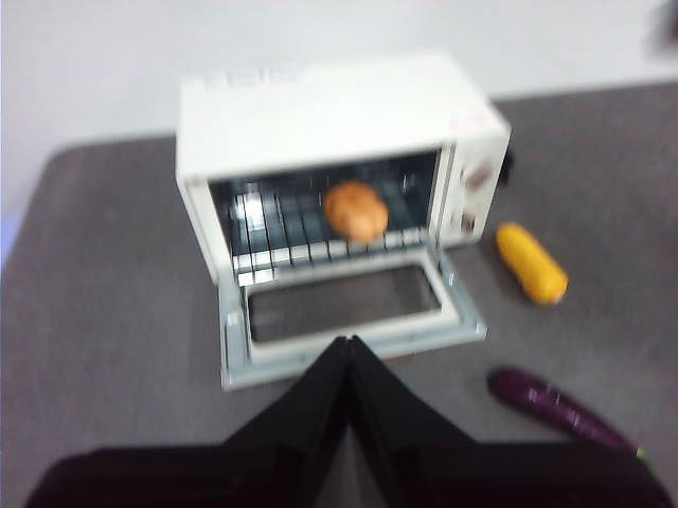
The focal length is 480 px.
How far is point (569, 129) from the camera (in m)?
0.872
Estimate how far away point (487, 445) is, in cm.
5.7
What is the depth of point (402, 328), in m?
0.557
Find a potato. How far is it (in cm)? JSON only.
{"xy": [356, 210], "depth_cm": 53.8}
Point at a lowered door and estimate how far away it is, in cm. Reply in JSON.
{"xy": [345, 316], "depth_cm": 61.0}
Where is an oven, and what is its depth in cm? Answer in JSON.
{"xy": [327, 111], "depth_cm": 55.1}
